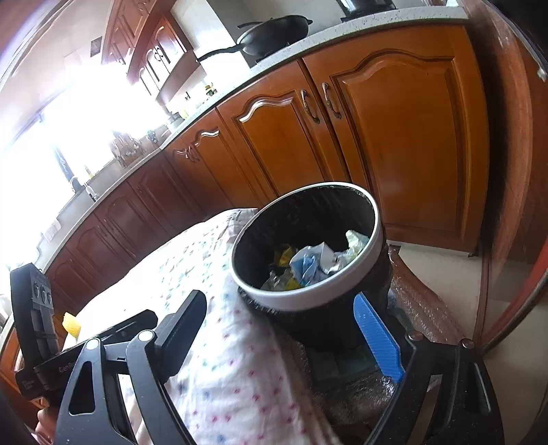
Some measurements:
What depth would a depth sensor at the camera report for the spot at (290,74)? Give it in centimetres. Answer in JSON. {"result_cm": 47.9}
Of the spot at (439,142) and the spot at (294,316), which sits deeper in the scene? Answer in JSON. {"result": "spot at (439,142)"}
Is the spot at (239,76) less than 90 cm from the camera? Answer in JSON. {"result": true}
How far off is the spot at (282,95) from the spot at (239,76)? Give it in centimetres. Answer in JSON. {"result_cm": 16.9}
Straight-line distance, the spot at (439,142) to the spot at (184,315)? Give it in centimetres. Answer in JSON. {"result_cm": 59.9}
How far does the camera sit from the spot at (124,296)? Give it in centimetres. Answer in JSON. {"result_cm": 42.1}
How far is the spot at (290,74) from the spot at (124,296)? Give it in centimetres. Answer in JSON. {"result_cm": 75.9}
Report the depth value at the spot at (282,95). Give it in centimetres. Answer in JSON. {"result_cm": 55.3}
